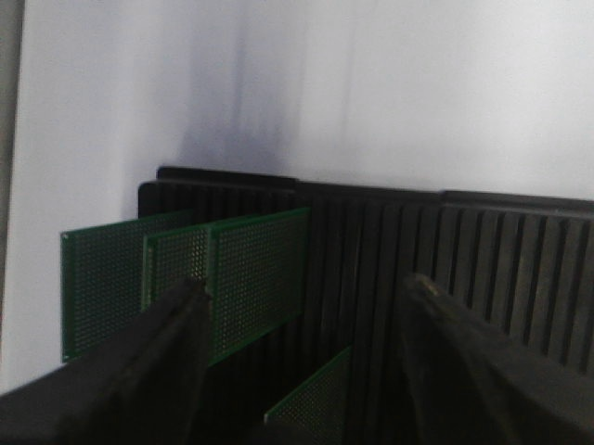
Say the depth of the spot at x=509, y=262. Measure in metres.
approx. 0.224m
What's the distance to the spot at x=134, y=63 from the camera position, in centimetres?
approx. 30.1cm
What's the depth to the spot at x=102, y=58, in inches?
approx. 12.0in
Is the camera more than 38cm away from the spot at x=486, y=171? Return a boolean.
false
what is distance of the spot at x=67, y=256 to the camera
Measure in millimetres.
approx. 194mm
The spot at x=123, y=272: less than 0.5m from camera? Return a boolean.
true
